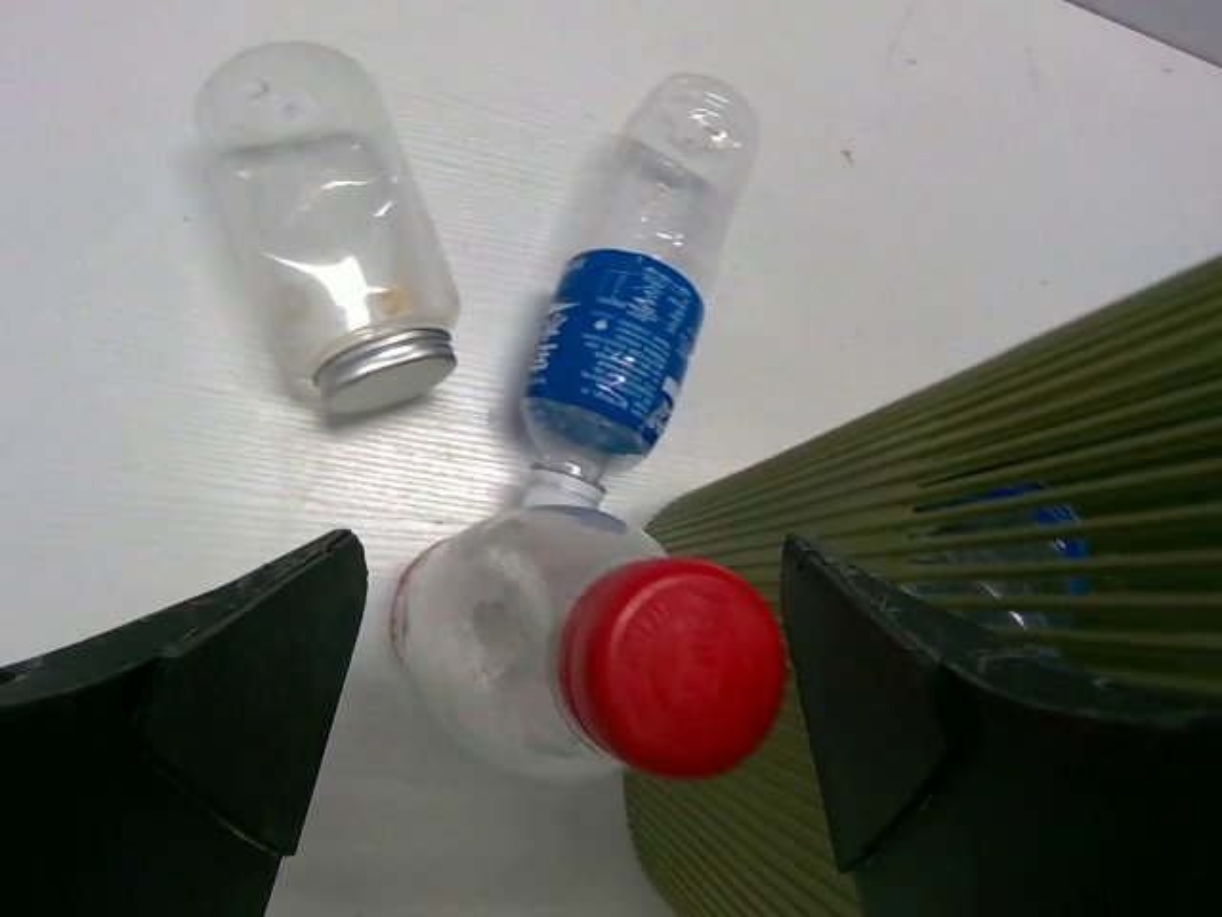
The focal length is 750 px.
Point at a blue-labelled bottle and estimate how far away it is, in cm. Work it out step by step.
Pixel: (625, 314)
Edge pixels: (563, 271), (701, 316)
Span in pixels = √((701 - 563)² + (316 - 271)²) = 145 px
Real span ≈ 6.0 cm
Depth = focal length · real span / span in pixels = 750 · 6.0 / 145 = 31.0 cm
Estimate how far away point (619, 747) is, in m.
0.100
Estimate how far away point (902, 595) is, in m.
0.107
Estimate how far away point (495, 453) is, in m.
0.333
